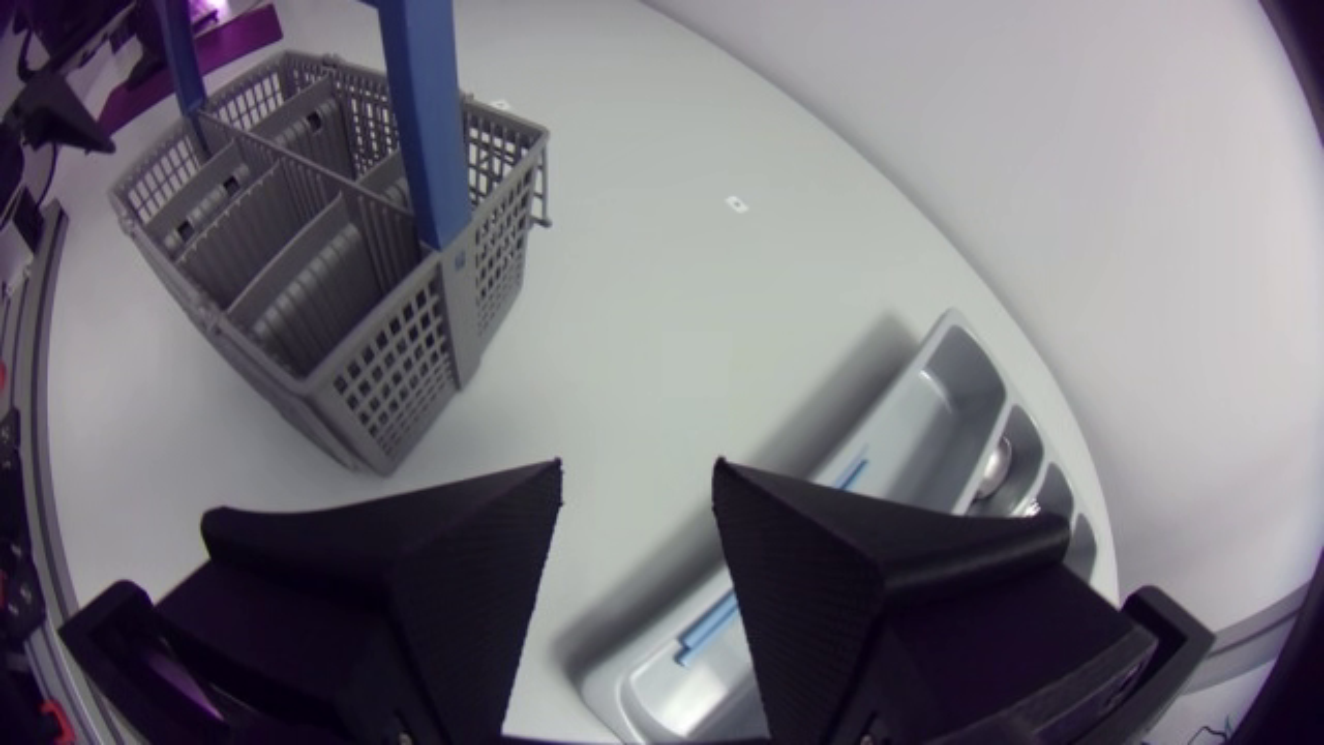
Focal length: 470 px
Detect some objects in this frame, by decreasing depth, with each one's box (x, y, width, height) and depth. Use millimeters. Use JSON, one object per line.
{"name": "gray cutlery tray", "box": [579, 310, 517, 433], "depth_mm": 307}
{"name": "metal spoon", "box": [974, 437, 40, 64], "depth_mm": 287}

